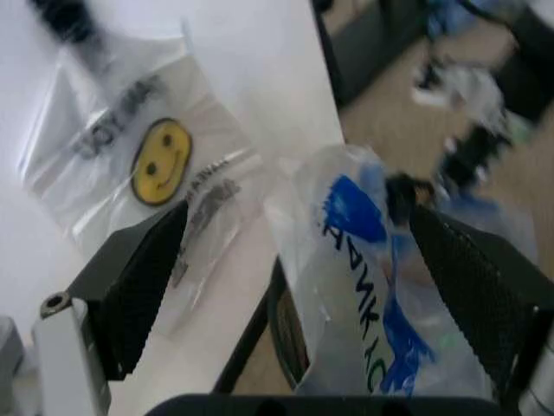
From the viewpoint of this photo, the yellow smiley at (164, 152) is 45.5 cm away.
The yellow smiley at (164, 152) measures 7.8 cm across.
